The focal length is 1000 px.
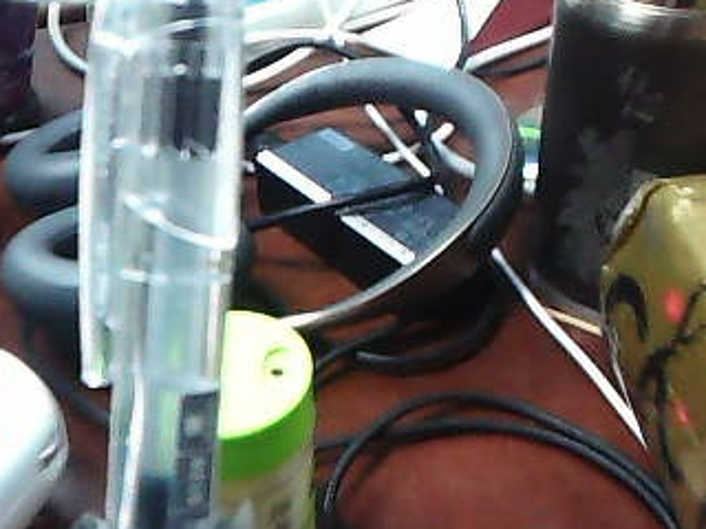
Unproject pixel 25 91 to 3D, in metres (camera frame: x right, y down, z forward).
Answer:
(-0.186, -0.097, 0.548)

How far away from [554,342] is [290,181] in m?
0.13

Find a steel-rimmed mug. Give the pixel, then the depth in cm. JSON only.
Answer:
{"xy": [671, 73], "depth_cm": 35.2}

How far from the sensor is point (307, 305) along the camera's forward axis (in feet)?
1.41

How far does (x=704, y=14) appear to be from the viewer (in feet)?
1.12

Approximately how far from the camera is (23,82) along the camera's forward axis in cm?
53.9

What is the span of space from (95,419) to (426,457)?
123mm

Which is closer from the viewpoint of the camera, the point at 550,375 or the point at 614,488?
the point at 614,488

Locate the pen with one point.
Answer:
[166, 298]

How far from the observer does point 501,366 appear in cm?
40.6

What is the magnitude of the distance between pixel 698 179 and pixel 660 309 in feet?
0.15

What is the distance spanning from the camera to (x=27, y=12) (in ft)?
1.68

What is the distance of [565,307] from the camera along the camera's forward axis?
425mm

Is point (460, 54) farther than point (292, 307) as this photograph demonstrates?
Yes

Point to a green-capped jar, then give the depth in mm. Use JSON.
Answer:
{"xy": [261, 452], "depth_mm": 275}

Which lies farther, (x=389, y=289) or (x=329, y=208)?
(x=329, y=208)

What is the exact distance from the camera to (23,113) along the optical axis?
0.55 m

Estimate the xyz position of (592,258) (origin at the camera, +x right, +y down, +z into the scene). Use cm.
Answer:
(9.3, -0.3, 40.8)

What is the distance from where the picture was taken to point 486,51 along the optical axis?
612 millimetres

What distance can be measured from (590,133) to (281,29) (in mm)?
286
